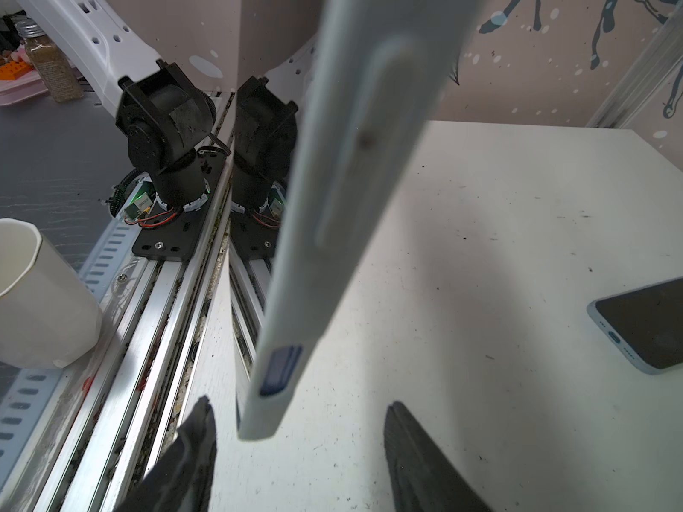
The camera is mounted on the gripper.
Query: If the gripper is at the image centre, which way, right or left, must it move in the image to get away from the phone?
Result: Left.
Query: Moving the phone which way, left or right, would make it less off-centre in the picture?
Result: Left.
